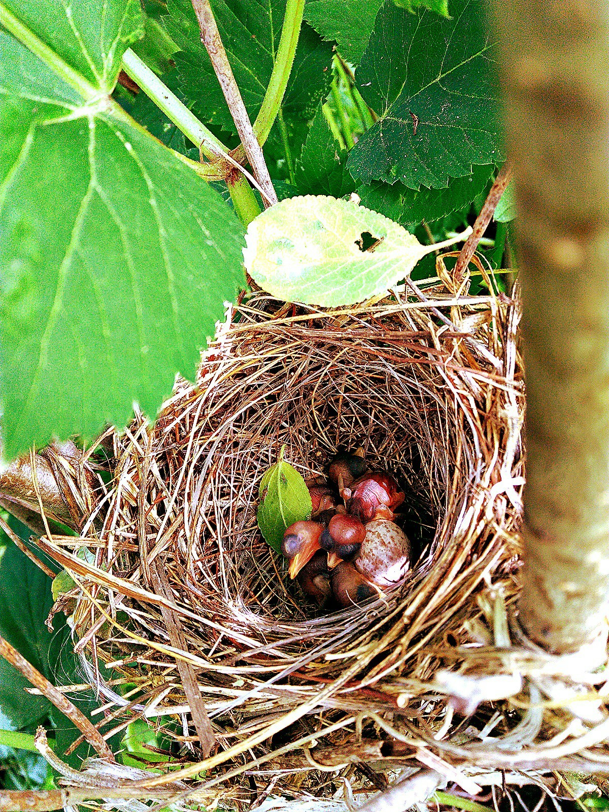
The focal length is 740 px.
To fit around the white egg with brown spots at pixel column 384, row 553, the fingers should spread 2 centimetres.
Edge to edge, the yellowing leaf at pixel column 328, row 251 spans 2 centimetres.
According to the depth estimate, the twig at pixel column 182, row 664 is 16 centimetres from the camera.
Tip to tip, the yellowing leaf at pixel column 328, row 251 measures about 4 centimetres.
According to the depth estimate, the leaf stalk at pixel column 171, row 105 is 16 centimetres from the camera.
